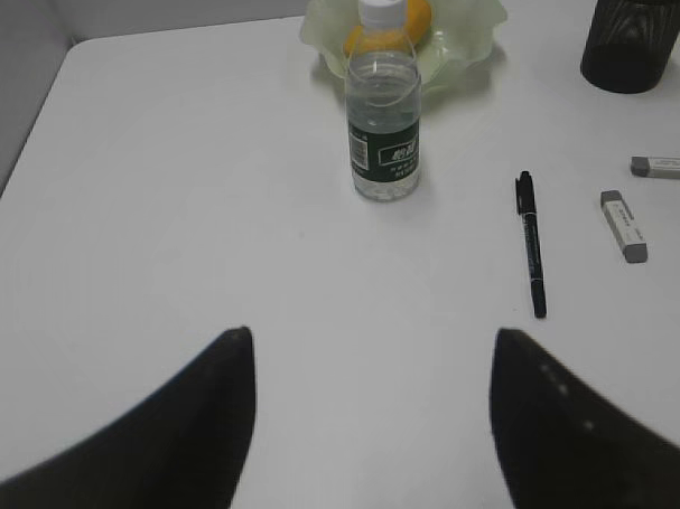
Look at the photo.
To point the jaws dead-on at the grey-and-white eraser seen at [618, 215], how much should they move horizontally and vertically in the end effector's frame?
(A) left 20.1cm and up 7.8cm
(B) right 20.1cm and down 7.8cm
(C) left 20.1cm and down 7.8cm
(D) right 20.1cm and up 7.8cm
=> B
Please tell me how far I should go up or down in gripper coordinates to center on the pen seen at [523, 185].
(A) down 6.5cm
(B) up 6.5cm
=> A
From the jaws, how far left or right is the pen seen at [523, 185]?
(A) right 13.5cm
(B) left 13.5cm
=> A
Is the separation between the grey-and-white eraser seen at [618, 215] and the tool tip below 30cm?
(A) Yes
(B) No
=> B
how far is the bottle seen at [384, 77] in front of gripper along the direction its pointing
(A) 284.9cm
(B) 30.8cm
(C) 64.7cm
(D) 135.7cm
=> B
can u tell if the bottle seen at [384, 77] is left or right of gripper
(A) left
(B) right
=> B
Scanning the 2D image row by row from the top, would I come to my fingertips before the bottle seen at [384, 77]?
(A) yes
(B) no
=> B
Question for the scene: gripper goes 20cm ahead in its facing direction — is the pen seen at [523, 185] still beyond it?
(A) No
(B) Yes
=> B
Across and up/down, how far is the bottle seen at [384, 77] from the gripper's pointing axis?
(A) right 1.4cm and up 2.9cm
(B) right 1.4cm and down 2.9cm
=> A
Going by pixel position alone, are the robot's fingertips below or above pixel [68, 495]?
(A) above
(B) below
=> A
